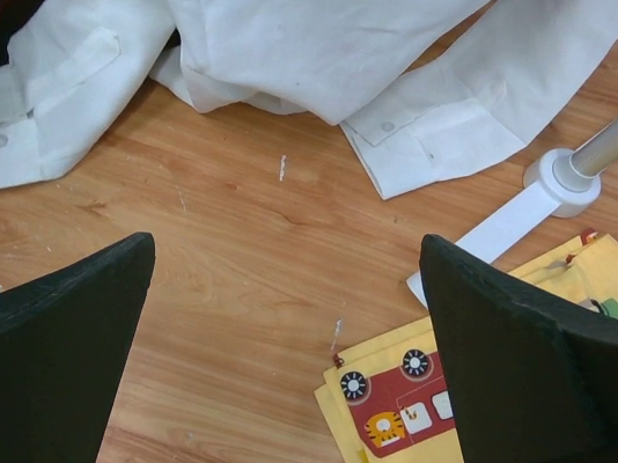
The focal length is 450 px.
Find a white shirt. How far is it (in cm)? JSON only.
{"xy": [299, 10], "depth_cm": 28.7}
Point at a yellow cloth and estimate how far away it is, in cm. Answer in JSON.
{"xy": [589, 271], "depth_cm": 36.8}
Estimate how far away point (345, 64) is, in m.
0.322
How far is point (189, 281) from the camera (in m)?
0.341
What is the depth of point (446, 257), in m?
0.125
